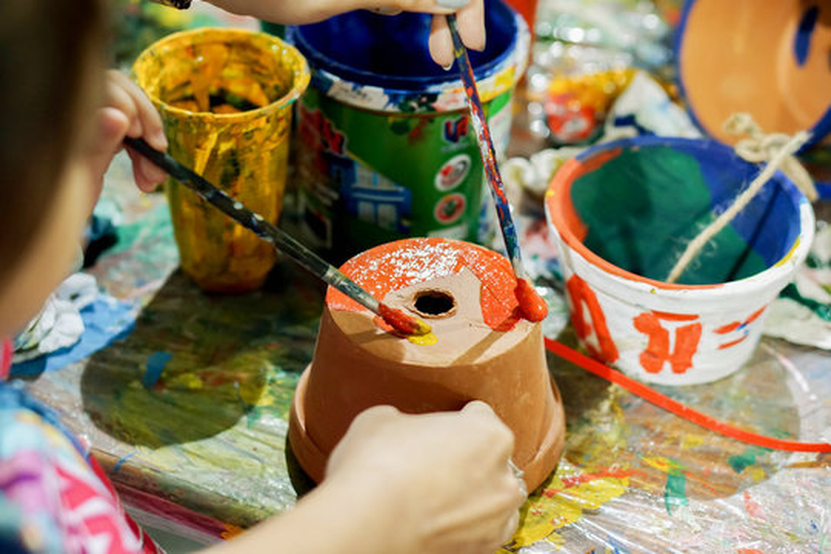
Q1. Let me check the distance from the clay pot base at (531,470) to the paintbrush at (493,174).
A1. Just about 0.126m.

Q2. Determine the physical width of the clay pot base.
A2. That'd be about 0.118m.

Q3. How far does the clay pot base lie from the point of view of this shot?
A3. 0.541m.

